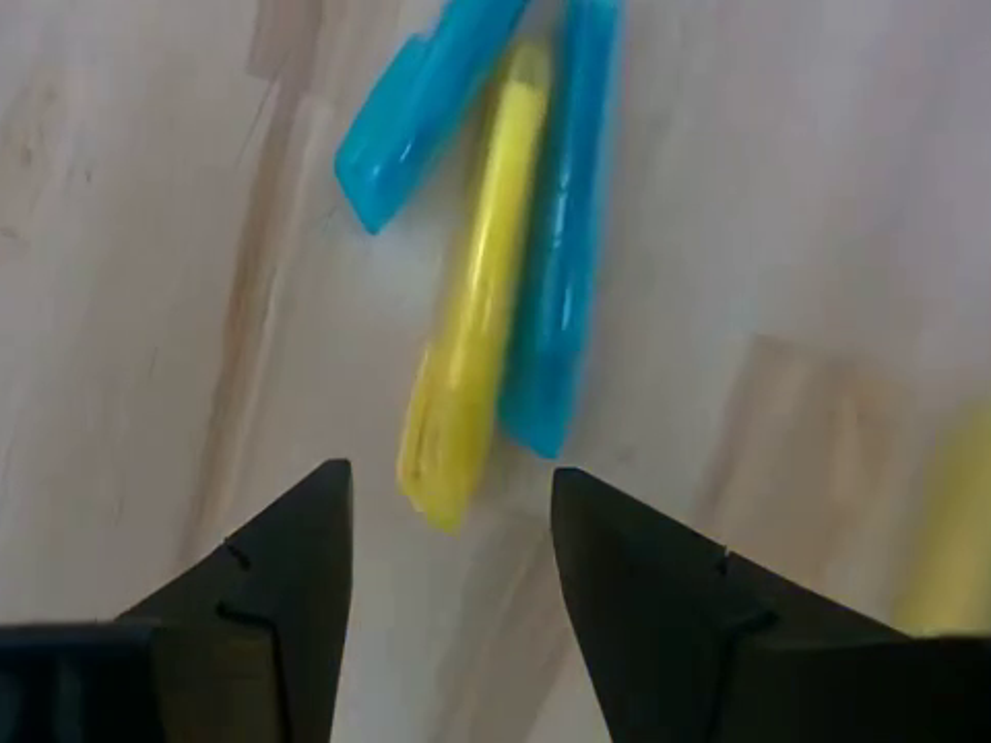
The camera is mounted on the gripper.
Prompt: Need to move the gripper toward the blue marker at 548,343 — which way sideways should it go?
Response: right

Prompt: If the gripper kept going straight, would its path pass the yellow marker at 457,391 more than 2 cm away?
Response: Nope

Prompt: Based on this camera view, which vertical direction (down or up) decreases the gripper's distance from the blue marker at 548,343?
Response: up

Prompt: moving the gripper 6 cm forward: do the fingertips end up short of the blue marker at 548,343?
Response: Nope

